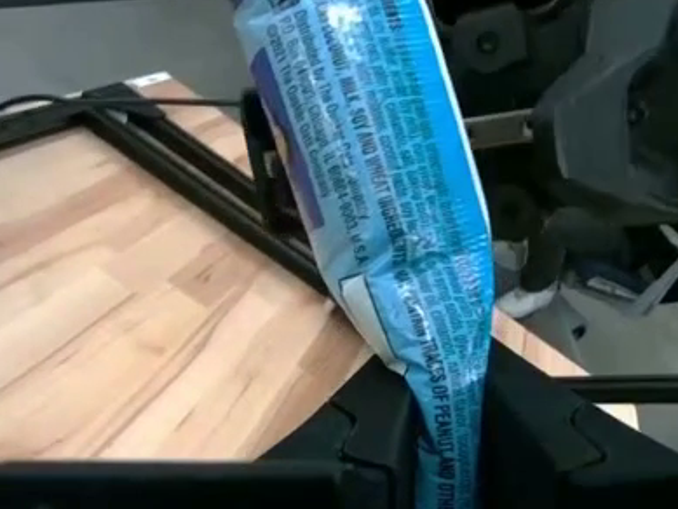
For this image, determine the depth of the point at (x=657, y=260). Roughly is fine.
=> About 2.21 metres
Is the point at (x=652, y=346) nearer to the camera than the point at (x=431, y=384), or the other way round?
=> The point at (x=431, y=384)
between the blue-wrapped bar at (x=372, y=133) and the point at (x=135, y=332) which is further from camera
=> The point at (x=135, y=332)
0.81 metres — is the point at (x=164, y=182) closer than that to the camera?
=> Yes
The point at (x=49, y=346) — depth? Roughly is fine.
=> About 0.41 metres
